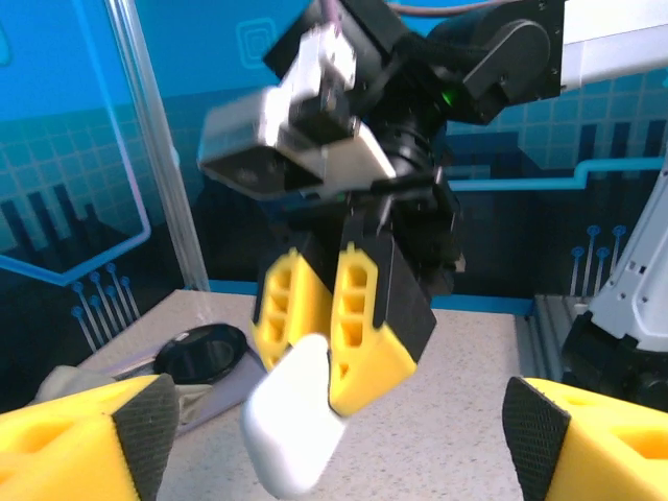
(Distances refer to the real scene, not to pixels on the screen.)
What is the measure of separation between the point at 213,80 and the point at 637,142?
2.336 ft

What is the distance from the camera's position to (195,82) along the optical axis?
773 millimetres

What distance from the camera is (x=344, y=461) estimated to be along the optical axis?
1.522ft

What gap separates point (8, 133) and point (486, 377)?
772 mm

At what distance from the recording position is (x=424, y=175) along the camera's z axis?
0.174 metres

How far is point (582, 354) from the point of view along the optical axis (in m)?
0.397

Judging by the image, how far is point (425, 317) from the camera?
0.602 ft

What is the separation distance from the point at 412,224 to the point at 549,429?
12.0 cm

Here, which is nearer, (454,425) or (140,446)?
(140,446)

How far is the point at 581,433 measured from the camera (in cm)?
7.1

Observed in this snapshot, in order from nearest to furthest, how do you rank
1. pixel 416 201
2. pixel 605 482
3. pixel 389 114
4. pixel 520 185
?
1. pixel 605 482
2. pixel 416 201
3. pixel 389 114
4. pixel 520 185

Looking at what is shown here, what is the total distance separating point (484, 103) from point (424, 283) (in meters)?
0.111

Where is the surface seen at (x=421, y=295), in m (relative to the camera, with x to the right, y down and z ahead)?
(0.039, 0.021, 0.182)

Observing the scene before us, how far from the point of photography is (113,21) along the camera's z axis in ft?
2.414

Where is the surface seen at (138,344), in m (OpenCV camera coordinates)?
(-0.354, 0.172, 0.731)

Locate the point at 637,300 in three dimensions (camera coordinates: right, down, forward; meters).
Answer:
(0.270, 0.045, 0.358)

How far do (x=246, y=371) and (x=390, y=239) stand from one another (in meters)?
0.524

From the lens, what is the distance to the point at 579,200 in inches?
25.50

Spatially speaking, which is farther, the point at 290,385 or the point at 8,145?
the point at 8,145

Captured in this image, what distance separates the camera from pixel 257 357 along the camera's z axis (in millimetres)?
648

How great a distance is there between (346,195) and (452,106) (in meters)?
0.103

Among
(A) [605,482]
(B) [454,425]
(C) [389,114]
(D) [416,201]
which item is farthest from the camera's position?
(B) [454,425]

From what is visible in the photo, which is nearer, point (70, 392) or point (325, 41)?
point (325, 41)
